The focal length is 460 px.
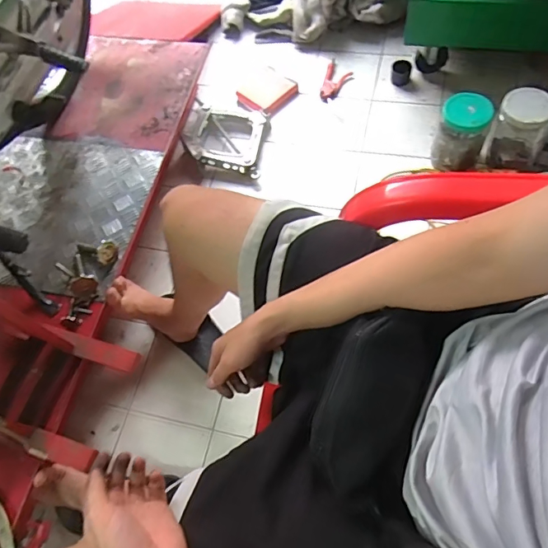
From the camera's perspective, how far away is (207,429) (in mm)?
980

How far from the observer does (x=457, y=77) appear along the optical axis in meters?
1.35

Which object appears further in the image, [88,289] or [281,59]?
[281,59]

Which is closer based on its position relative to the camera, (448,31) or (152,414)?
(152,414)

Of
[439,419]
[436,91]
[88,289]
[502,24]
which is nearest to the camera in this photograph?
[439,419]

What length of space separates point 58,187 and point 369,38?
1003mm

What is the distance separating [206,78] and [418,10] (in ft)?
2.07

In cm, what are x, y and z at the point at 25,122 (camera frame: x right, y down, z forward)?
(-58.7, -35.8, 108.8)

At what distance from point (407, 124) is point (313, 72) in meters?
0.32

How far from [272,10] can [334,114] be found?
0.43 metres

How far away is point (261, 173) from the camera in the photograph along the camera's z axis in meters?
1.23

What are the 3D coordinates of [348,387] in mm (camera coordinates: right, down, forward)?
(70, 107, 432)

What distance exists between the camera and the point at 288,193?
1.23m

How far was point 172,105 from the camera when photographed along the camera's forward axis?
114.3 cm

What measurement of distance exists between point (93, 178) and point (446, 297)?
35.65 inches

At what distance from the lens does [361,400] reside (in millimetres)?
430

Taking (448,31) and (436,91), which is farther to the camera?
(436,91)

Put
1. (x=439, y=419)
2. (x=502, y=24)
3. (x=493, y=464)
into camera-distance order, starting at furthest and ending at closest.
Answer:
(x=502, y=24)
(x=439, y=419)
(x=493, y=464)

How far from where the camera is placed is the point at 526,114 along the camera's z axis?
1.01 metres

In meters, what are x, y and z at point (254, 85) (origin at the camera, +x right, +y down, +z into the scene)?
(-0.059, -0.561, 1.361)

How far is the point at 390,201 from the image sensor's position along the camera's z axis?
1.758 ft

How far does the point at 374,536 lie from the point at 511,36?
1245 millimetres

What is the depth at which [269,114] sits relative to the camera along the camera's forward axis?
4.296ft
